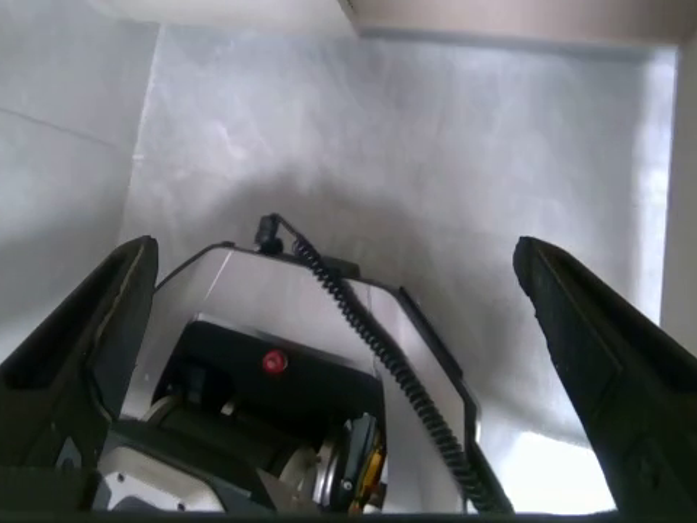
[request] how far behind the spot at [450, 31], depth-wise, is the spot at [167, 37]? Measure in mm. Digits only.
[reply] 255
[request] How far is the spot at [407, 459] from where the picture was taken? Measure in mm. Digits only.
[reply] 687
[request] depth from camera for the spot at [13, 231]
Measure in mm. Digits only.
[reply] 710
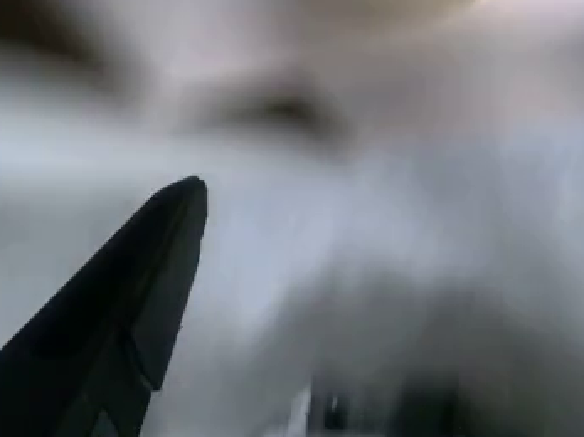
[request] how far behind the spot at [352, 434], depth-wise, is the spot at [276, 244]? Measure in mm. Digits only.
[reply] 278
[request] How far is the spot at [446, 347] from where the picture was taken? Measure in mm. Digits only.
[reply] 689
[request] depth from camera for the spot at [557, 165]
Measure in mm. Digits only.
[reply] 591
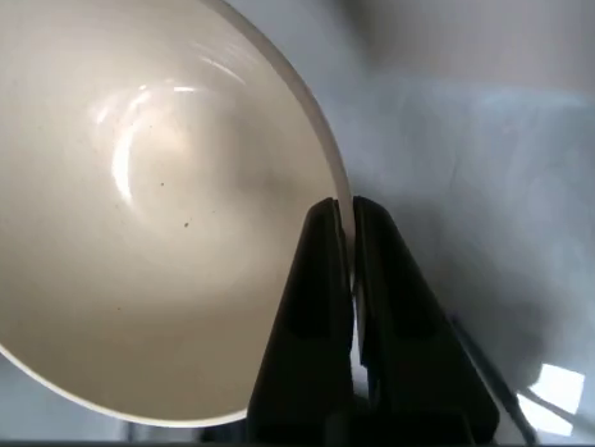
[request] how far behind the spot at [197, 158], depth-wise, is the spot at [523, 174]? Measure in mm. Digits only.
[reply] 406
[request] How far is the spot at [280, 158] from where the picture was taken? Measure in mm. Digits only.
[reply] 173
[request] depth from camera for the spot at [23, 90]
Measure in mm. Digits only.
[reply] 171
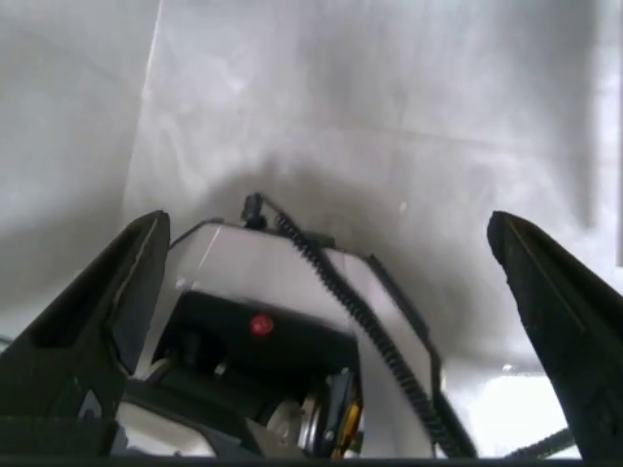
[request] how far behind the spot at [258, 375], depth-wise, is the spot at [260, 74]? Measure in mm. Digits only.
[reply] 230
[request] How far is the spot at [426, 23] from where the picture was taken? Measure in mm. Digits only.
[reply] 736
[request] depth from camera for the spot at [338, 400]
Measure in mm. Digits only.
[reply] 628
